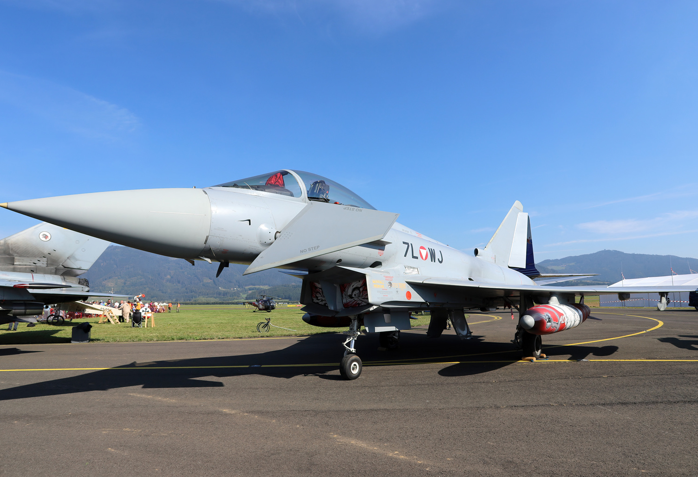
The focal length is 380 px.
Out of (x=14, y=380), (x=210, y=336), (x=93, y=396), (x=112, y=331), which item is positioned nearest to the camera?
(x=93, y=396)

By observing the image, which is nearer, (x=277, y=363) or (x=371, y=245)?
(x=371, y=245)

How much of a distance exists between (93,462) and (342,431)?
94.7 inches

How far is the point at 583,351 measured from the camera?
10.0 metres

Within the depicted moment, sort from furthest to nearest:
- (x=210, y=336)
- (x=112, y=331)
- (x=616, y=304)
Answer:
(x=616, y=304) > (x=112, y=331) > (x=210, y=336)

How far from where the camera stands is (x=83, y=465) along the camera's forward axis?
3.37m

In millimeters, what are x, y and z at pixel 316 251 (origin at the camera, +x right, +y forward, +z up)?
(-476, 5462, -189)

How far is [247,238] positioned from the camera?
5669mm

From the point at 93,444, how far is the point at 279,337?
11.4 metres

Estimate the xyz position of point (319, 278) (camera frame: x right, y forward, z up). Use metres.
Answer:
(-0.59, 7.61, -0.82)

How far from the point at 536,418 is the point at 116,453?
4.68 m

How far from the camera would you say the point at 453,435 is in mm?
4118

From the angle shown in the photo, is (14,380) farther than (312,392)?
Yes

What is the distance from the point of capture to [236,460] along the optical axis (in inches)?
137

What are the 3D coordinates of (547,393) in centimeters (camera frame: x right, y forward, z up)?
(311, 587, -244)

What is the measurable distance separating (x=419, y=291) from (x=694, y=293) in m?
36.8

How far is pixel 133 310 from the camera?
21.4m

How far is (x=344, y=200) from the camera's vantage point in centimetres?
685

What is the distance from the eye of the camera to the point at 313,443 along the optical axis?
3.93m

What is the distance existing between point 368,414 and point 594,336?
12242 mm

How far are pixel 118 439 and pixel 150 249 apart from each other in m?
2.32

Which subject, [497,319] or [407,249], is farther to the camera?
[497,319]

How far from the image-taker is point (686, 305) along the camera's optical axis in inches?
2088
